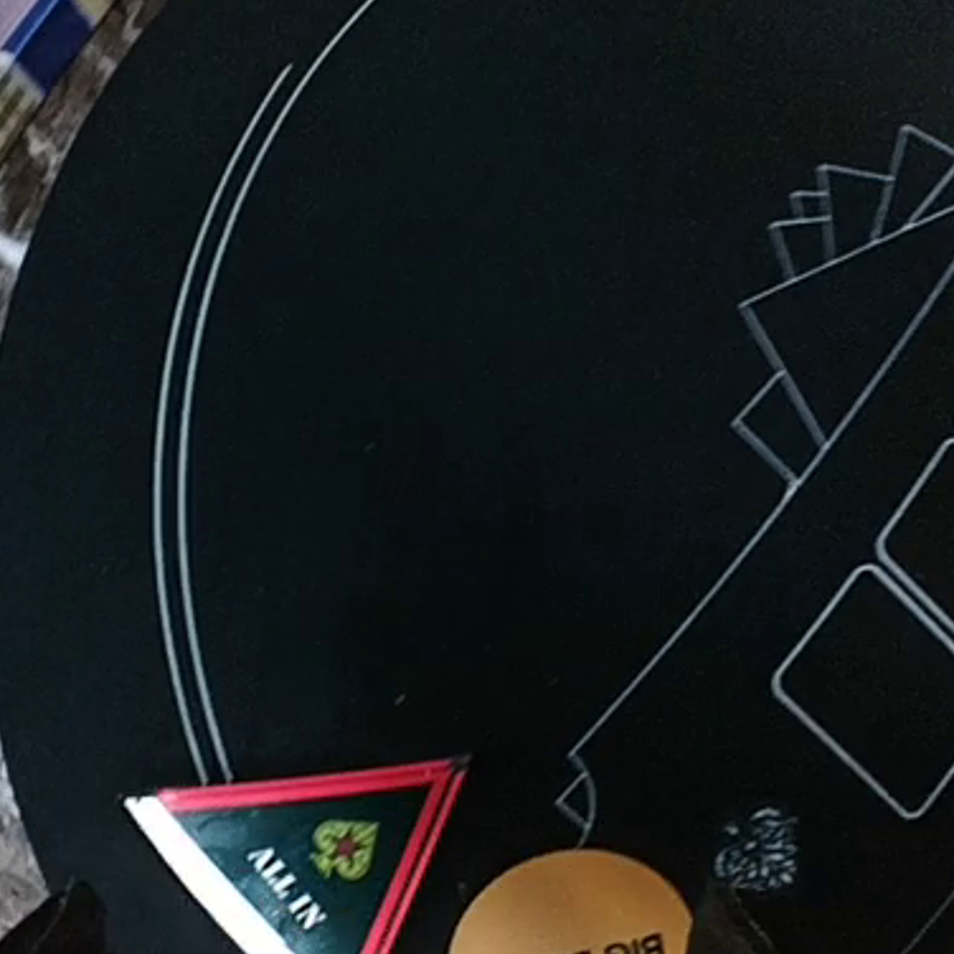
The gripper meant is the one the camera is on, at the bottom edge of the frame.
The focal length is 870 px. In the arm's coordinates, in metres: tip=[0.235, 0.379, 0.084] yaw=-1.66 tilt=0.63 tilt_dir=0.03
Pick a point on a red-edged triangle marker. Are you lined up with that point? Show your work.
Red-edged triangle marker: at (305, 869)
Going straight down, the gripper lands at: (433, 836)
Gap right in the image ≈ -0.025 m
Gap up in the image ≈ -0.007 m
Image right, in the arm's axes = (cos(yaw), sin(yaw)) = (cos(-1.66), sin(-1.66)) = (-0.089, -0.996)
Image up, in the arm's axes = (-sin(yaw), cos(yaw)) = (0.996, -0.089)
Move = gap right × image right + gap up × image up = -0.025 × (-0.089, -0.996) + (-0.007) × (0.996, -0.089) = (-0.005, 0.026) m
Goal = tip + move = (0.235, 0.379) + (-0.005, 0.026) = (0.230, 0.405) m
Distance to move = √((-0.005)² + 0.026²) = 0.026 m
Lined up (within 0.02 m)? 0.026 ≥ 0.02, so no
